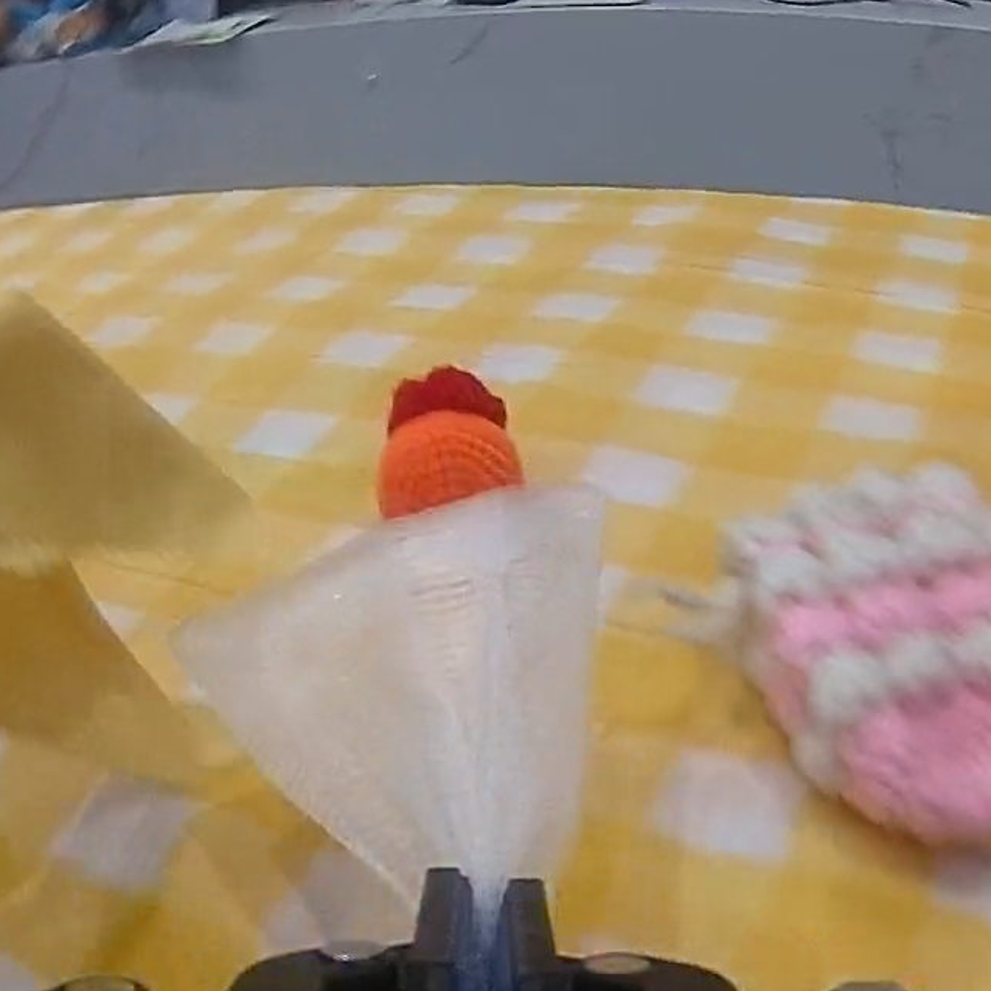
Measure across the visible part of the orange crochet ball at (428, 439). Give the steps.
Real size ≈ 3.5 cm
Endpoints: (381, 453), (507, 418)
Size in pixels = sqrt((507 - 381)^2 + (453 - 418)^2) = 131 px
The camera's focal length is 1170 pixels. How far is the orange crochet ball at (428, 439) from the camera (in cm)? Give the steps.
Distance = focal length * real size / size in pixels = 1170 * 3.5 / 131 = 31.3 cm
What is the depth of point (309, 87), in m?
1.762
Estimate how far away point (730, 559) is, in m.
0.259
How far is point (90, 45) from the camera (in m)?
1.900
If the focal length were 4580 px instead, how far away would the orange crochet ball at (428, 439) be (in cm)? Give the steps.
Distance = focal length * real size / size in pixels = 4580 * 3.5 / 131 = 122.4 cm
